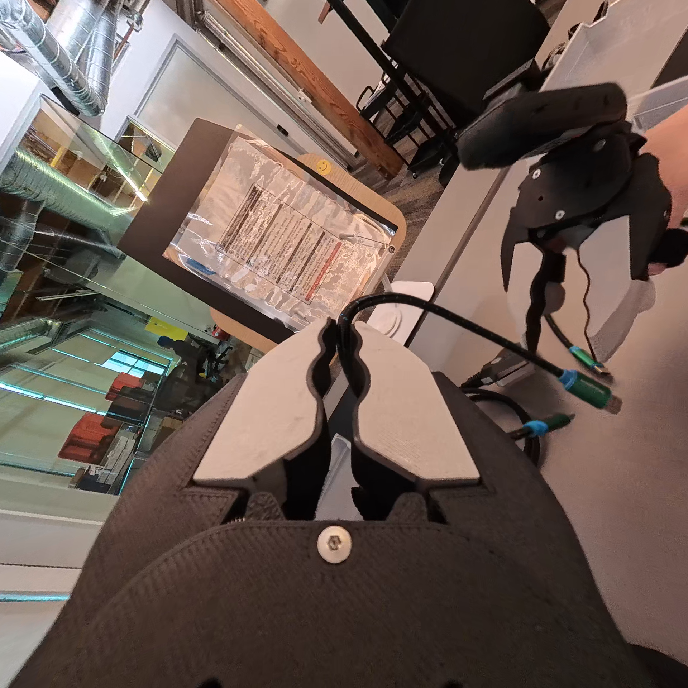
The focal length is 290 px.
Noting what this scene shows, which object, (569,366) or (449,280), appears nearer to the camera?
(569,366)

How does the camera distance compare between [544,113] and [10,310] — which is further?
[10,310]

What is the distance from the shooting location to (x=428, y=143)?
2.444 metres

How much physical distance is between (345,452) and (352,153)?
16.611ft

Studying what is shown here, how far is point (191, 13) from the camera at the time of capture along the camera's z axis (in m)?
3.148

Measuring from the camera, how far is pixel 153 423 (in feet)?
12.222

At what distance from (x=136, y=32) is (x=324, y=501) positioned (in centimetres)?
459.2

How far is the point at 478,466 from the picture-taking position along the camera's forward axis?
6.7 cm

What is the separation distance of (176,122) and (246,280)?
13.021 feet

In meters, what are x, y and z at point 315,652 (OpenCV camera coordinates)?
(-0.004, 0.042, 0.039)

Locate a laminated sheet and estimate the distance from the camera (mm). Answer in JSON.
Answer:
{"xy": [290, 238], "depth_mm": 491}

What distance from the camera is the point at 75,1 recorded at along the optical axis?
86.23 inches

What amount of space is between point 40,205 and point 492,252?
469.8cm

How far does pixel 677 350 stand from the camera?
270mm

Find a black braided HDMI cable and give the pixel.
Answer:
(447, 316)

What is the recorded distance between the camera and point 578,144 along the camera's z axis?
0.647 ft

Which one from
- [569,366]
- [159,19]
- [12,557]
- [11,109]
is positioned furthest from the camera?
[159,19]

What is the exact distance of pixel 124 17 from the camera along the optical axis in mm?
2783

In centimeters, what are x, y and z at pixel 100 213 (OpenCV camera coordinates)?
(-392.2, -211.0, 464.9)
